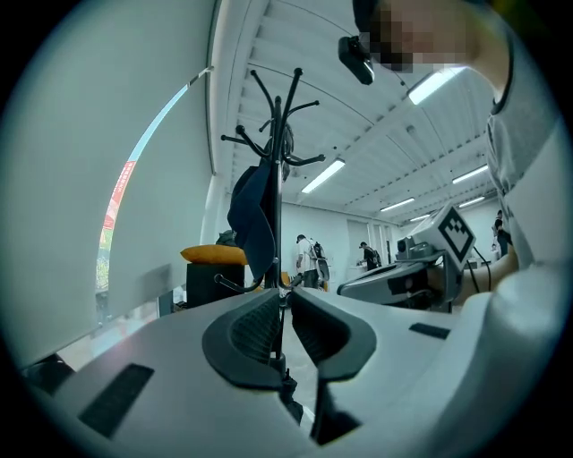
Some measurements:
**What's the z-distance of the rack located at (279, 134) from the camera?**
About 1.1 feet

**Work out how far pixel (169, 293) is from the camera's viewpoint.**
About 3.0 feet

**Distance to pixel (390, 193) exceeds distance to pixel (398, 162) by how much?**
About 3.8 feet

